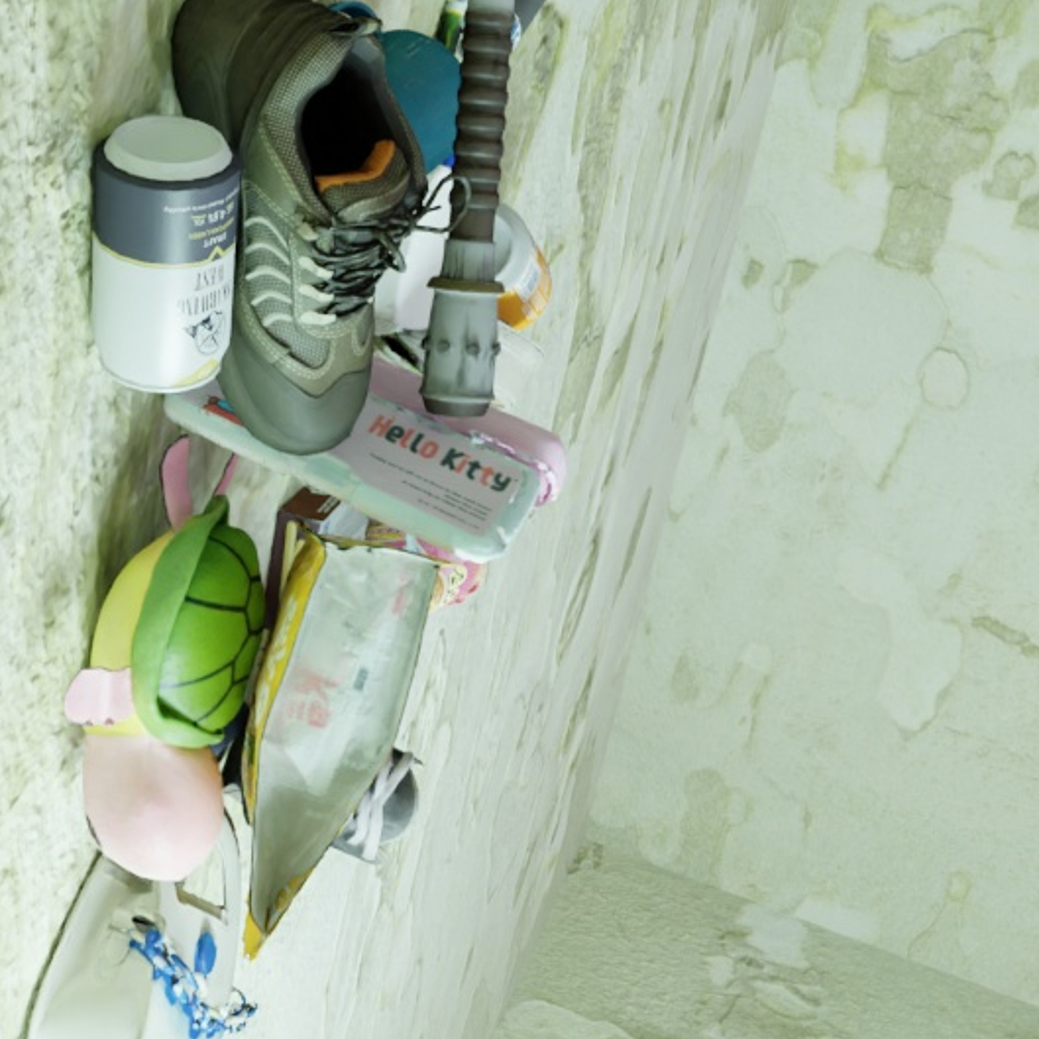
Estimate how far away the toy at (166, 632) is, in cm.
96.0
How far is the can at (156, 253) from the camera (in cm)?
82.2
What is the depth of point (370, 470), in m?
0.938
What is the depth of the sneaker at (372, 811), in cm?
114.4
